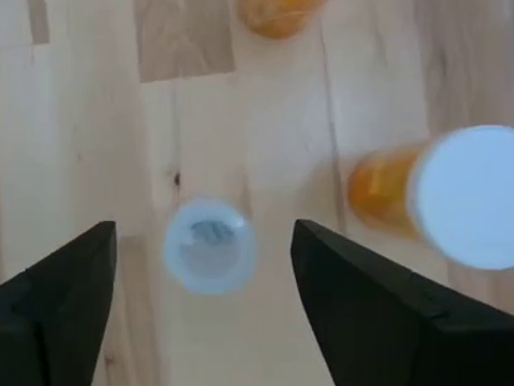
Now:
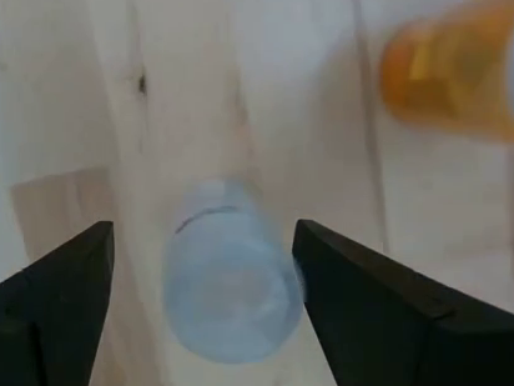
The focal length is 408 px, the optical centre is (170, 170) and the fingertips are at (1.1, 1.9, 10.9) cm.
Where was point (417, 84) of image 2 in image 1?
[372, 198]
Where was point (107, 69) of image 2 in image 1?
[153, 165]
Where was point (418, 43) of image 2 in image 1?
[375, 169]
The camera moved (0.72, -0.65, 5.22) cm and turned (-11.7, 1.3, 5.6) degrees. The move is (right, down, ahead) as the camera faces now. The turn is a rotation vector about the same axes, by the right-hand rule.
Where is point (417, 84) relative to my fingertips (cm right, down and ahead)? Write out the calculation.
Match in image 1: (372, 198)
Lens distortion: small
Without the rotation = (372, 198) rotated by (11.7, -1.3, -5.6) degrees = (361, 95)
Shift in x = 361 - 417 = -56 px
Pixels from centre = 361 - 170 = 191 px
Depth = (focal length * move right - pixels from centre * move ahead) / shift = (408 * 0.72 - 191 * 5.22) / (-56) = (293.76 - 997.02) / (-56) = -703.26 / (-56) = 12.6 cm
Right of the camera = (x - centre x) * depth / focal length = (417 - 170) * 12.6 / 408 = 7.6 cm
Down from the camera = (y - centre y) * depth / focal length = (84 - 170) * 12.6 / 408 = -2.7 cm
From the fingertips = (right, down, depth) - fingertips = (7.6, -2.7, 12.6) - (1.1, 1.9, 10.9) = (6.5, -4.6, 1.7) cm
Between the fingers? no
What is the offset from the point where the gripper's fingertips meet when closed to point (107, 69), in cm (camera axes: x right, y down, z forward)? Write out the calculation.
Match in image 1: (153, 165)
Lens distortion: small
Without the rotation = (153, 165) rotated by (11.7, -1.3, -5.6) degrees = (139, 83)
Shift in x = 139 - 107 = 32 px
Pixels from centre = 139 - 170 = -31 px
Depth = (focal length * move right - pixels from centre * move ahead) / shift = (408 * 0.72 - (-31) * 5.22) / 32 = (293.76 - (-161.82)) / 32 = 455.58 / 32 = 14.2 cm
Right of the camera = (x - centre x) * depth / focal length = (107 - 170) * 14.2 / 408 = -2.2 cm
Down from the camera = (y - centre y) * depth / focal length = (69 - 170) * 14.2 / 408 = -3.5 cm
From the fingertips = (right, down, depth) - fingertips = (-2.2, -3.5, 14.2) - (1.1, 1.9, 10.9) = (-3.3, -5.4, 3.3) cm
Between the fingers? no
